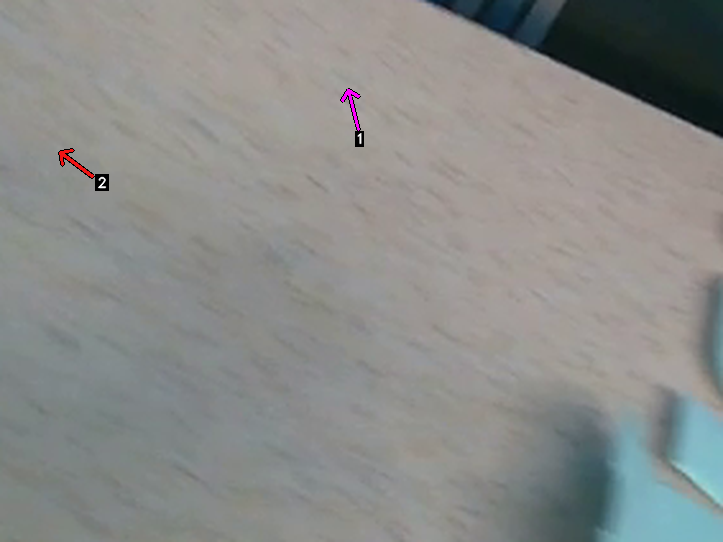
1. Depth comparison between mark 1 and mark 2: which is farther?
mark 1
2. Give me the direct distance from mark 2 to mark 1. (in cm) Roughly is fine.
roughly 13 cm
